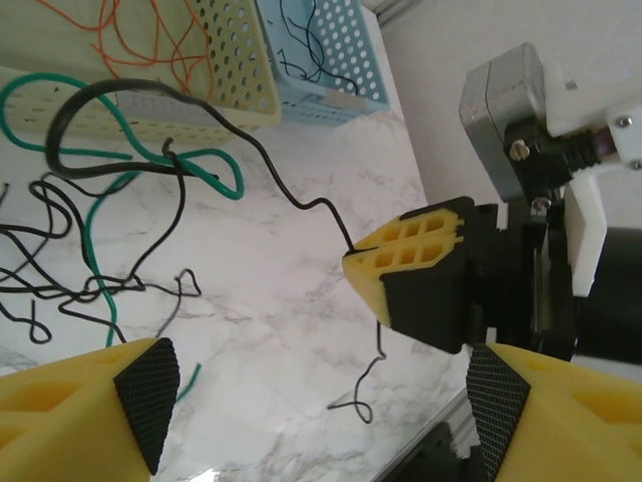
* **distance from camera to the white marbled table at (291, 301) (cm):** 40.7
* **the spot at pixel (577, 266) depth from viewpoint (cm):** 13.5
* **the spot at pixel (69, 57) or the spot at pixel (585, 71) farther away:** spot at pixel (585, 71)
